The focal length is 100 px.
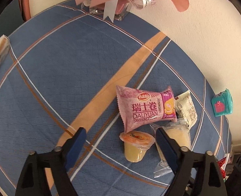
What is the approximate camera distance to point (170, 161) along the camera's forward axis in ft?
0.215

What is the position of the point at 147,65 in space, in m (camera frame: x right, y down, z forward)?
(0.056, -0.068, 0.194)

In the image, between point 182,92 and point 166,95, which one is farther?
point 182,92

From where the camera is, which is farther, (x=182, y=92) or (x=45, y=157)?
(x=182, y=92)

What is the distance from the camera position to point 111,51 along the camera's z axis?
17.9cm

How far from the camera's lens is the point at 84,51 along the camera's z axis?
0.163m

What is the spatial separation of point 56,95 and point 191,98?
0.851 ft

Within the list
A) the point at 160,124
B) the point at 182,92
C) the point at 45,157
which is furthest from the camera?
the point at 182,92

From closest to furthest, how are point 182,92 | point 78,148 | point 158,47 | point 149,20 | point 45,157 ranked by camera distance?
point 45,157
point 78,148
point 182,92
point 158,47
point 149,20

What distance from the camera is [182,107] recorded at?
6.70 inches

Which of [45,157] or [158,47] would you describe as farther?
[158,47]

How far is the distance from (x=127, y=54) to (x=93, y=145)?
6.85 inches

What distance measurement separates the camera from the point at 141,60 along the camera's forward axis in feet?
0.633

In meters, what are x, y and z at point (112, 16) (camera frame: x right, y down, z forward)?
(-0.019, -0.200, 0.183)

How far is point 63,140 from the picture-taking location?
11.2cm

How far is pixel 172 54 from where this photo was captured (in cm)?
24.1

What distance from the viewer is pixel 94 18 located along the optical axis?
20.2 cm

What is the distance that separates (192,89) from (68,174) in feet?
1.080

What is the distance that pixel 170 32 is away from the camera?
0.257m

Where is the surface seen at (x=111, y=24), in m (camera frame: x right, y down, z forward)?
(-0.022, -0.194, 0.209)

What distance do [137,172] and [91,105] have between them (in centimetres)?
13.2

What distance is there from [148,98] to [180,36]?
0.293 meters

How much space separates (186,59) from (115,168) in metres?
0.354
